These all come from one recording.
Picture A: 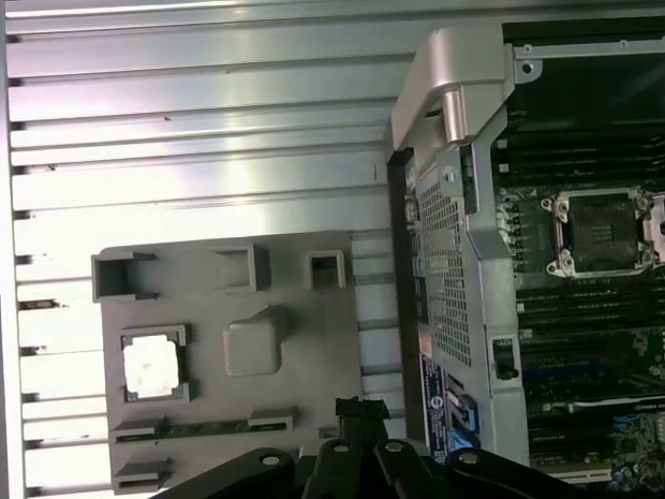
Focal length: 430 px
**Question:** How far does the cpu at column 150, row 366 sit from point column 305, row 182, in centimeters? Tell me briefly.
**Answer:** About 20.2 centimeters, straight-line.

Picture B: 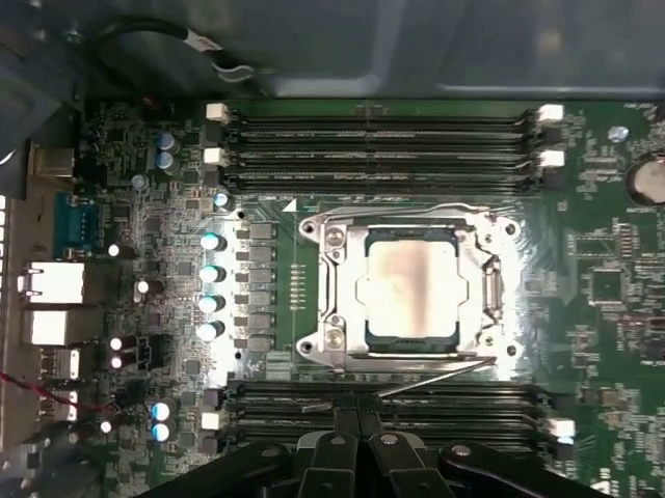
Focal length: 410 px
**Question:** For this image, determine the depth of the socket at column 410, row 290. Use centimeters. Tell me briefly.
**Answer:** 18.5 centimeters or so.

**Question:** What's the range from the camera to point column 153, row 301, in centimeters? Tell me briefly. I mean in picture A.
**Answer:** Roughly 36.3 centimeters.

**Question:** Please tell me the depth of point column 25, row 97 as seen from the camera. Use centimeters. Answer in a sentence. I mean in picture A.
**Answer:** The camera is 37.8 centimeters from point column 25, row 97.

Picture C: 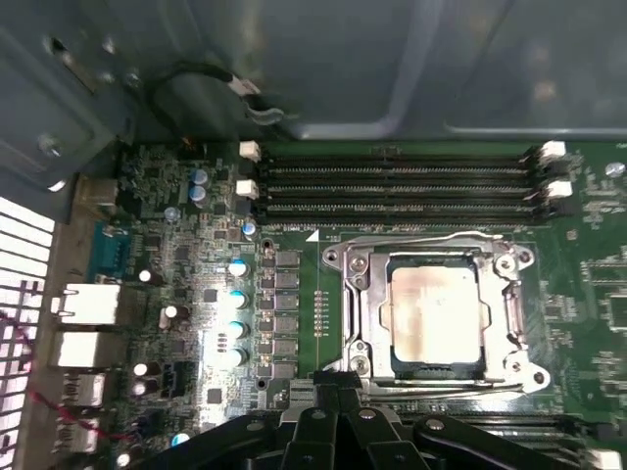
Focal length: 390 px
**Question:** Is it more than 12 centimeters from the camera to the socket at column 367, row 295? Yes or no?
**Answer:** yes

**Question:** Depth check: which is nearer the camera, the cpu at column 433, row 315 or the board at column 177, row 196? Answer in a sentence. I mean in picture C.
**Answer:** The closer one is the cpu.

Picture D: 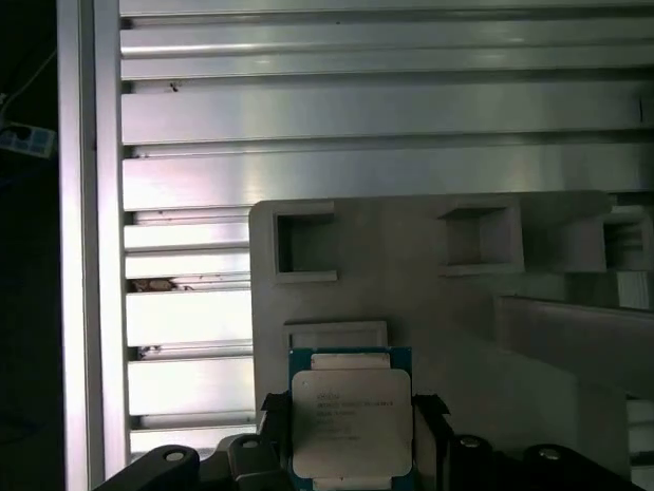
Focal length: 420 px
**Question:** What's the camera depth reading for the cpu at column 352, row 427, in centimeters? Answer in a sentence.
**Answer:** That's 14.1 centimeters.

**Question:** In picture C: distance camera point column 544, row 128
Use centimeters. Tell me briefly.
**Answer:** 19.7 centimeters from the camera.

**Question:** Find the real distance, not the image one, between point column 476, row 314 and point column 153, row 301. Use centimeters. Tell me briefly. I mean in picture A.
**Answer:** Roughly 27.2 centimeters in a straight line.

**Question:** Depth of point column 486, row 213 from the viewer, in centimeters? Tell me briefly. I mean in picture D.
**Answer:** Roughly 23.1 centimeters.

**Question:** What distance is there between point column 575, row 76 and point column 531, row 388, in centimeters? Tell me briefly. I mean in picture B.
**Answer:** About 14.1 centimeters.

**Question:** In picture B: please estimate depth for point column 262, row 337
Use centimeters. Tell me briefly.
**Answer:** Approximately 19.3 centimeters.

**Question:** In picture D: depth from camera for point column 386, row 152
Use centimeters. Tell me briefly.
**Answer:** Roughly 25.3 centimeters from the viewpoint.

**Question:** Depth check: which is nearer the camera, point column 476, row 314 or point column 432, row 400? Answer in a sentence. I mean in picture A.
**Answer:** Point column 476, row 314 is closer to the camera.

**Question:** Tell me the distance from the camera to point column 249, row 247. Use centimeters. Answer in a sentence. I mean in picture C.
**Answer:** The depth is 19.6 centimeters.

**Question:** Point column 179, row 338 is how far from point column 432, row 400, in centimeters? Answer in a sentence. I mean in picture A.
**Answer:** I get 21.7 centimeters.

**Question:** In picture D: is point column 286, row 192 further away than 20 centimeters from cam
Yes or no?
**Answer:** yes

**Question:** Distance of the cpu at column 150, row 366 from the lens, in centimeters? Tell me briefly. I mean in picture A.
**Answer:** About 34.6 centimeters.

